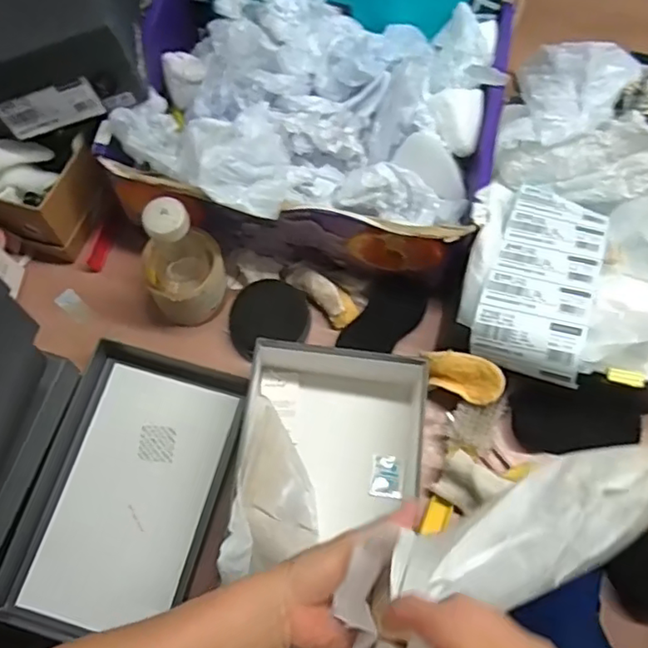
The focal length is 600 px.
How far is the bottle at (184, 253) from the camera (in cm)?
63.8
